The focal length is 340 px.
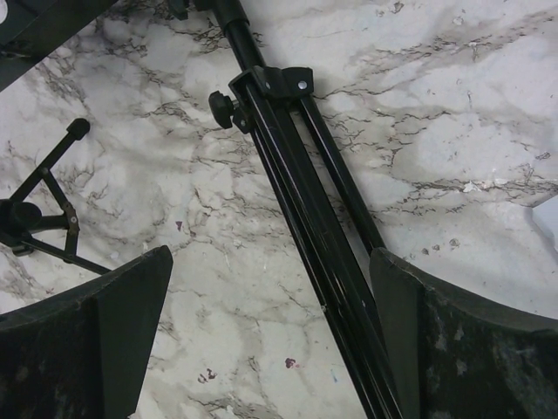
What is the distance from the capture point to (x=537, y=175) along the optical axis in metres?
0.21

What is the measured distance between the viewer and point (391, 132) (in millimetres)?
239

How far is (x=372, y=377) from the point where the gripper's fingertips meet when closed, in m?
0.12

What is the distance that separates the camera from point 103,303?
9.4cm

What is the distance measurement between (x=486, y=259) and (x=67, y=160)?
0.40 metres

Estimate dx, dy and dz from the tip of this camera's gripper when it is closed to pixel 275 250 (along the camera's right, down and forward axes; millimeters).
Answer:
(1, 11, 126)

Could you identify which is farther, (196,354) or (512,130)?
(196,354)

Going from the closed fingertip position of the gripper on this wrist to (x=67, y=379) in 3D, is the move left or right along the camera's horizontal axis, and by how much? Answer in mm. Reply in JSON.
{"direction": "left", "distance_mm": 44}

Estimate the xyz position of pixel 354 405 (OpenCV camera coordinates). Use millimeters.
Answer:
(55, 145, 254)

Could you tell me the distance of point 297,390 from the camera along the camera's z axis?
272mm

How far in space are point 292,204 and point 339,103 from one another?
0.09m

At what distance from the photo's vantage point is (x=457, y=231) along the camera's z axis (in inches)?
8.85

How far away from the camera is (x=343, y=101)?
25.1 cm

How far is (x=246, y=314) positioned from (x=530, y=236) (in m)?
0.21

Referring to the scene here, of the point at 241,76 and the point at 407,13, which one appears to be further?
the point at 407,13

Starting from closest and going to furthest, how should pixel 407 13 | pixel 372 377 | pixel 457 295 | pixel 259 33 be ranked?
pixel 457 295
pixel 372 377
pixel 407 13
pixel 259 33

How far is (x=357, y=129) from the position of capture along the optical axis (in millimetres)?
248

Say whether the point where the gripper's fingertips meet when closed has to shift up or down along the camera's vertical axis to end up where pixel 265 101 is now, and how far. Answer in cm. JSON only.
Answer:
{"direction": "up", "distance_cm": 9.0}

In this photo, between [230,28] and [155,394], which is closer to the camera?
[230,28]

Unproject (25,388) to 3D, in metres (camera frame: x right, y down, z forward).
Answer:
(-0.050, 0.035, 0.067)

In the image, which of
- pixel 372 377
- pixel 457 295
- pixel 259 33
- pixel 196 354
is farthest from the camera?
pixel 196 354

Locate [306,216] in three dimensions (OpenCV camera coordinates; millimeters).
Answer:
(15, 2, 212)

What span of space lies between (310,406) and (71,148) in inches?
13.62

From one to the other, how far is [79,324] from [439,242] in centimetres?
21.4

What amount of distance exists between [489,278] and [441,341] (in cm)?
16.7

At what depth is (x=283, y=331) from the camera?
0.901 ft

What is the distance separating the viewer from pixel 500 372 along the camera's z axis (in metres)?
0.06
